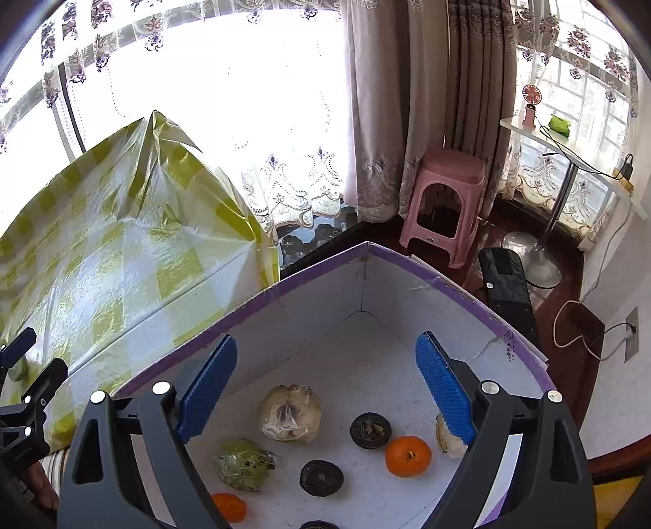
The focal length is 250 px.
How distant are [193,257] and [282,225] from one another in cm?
89.2

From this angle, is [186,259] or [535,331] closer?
[186,259]

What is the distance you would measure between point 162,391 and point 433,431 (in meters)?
0.256

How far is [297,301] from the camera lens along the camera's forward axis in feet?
0.770

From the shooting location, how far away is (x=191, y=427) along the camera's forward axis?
6.0cm

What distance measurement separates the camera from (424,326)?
0.803ft

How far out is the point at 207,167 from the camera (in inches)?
10.43

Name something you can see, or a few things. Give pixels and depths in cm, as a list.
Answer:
- wrapped pale fruit [290, 414]: 21.0 cm
- open box [442, 305]: 21.3 cm
- orange [408, 456]: 16.9 cm
- wrapped green fruit [244, 465]: 17.9 cm

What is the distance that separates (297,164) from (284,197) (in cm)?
15.9

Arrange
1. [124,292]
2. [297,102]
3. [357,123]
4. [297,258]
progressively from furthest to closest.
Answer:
[297,258] > [357,123] > [297,102] > [124,292]

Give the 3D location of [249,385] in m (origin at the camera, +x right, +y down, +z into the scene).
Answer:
(-0.091, 0.135, 0.260)

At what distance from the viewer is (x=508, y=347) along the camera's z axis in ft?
0.534

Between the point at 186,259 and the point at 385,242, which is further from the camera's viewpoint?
the point at 385,242

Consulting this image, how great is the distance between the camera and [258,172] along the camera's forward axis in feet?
2.928

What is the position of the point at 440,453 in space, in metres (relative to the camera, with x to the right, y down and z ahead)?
(0.117, 0.191, 0.189)

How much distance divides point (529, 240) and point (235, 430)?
164.7cm

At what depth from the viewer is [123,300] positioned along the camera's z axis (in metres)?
0.221

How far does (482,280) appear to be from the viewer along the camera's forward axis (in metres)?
1.065
